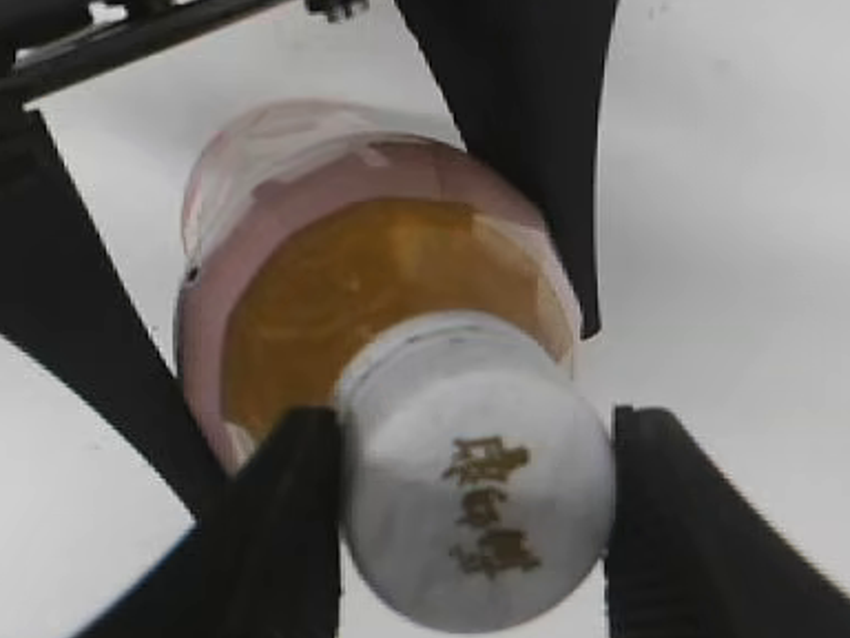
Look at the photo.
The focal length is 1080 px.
**Question:** Please work out how wide the white cap located at column 481, row 486 is. Report lengths in mm.
**Answer:** Approximately 27 mm.

**Question:** Which is nearer to the camera, would you say: the white cap located at column 481, row 486 or the bottle located at column 375, row 280?
**Answer:** the white cap

**Question:** How far off is the white cap located at column 481, row 486 from the bottle located at column 375, row 280 (mm)?
**Answer:** Estimated: 42 mm.

